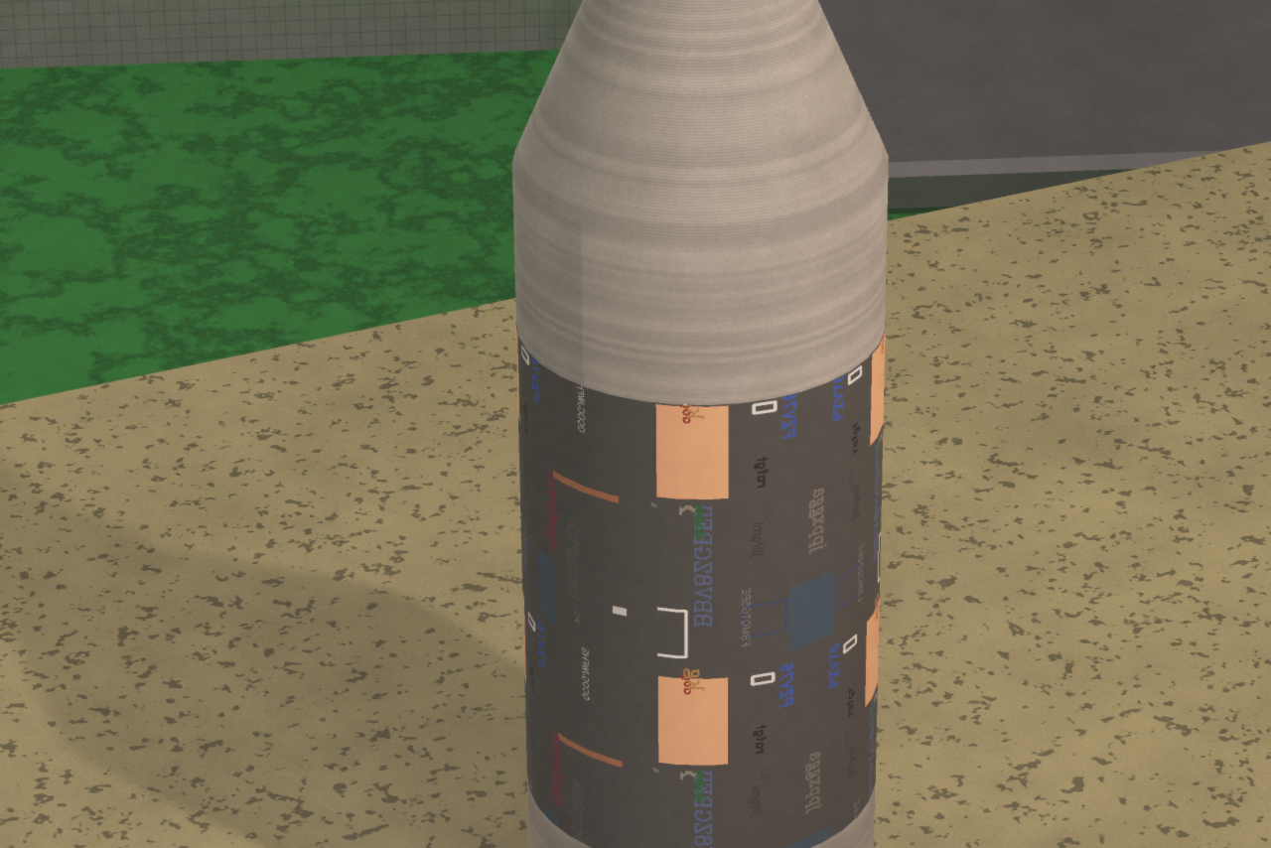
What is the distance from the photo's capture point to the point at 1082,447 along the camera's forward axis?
1.126 m

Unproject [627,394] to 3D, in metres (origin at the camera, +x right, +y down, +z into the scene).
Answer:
(-0.002, -0.006, 0.829)

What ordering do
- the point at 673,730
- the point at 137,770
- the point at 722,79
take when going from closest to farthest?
the point at 722,79 < the point at 673,730 < the point at 137,770

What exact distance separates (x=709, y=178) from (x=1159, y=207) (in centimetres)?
47.5

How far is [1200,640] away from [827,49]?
26.8 cm

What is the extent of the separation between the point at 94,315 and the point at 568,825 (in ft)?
7.309

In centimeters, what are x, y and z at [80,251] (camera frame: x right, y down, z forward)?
(-42.2, -13.1, 317.2)

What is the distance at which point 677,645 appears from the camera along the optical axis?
0.852 m

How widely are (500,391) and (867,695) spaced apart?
294 mm

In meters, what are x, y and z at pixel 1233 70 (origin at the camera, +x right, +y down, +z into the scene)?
(0.329, -0.195, 2.296)

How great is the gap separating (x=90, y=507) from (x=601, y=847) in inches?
10.45

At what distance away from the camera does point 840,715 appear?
875 mm

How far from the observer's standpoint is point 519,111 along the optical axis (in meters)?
3.399

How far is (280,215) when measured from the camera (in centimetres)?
322.6

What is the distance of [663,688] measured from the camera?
2.815ft

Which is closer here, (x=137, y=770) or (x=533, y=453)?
(x=533, y=453)

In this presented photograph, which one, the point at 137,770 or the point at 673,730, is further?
the point at 137,770

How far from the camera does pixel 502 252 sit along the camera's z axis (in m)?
3.164

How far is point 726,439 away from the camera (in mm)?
830

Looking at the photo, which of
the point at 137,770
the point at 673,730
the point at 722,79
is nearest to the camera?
the point at 722,79

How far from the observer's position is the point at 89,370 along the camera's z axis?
9.832ft

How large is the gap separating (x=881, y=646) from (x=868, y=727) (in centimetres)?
14.6
